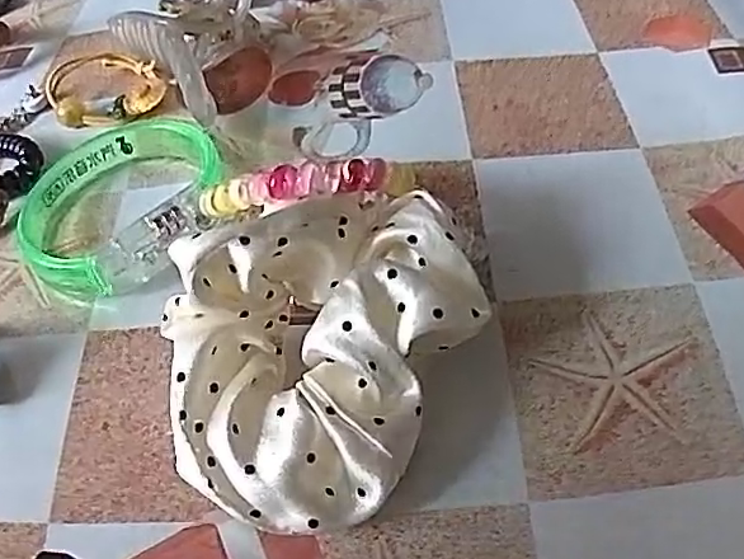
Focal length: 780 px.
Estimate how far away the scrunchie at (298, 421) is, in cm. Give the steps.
Actual span ≈ 8.3 cm
Edges: (312, 199), (349, 526)
Apparent span = √((349 - 312)² + (526 - 199)²) = 329 px
Depth = focal length · actual span / apparent span = 780 · 8.3 / 329 = 19.7 cm
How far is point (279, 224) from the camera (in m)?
0.190
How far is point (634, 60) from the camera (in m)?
0.310
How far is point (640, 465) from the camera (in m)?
0.198
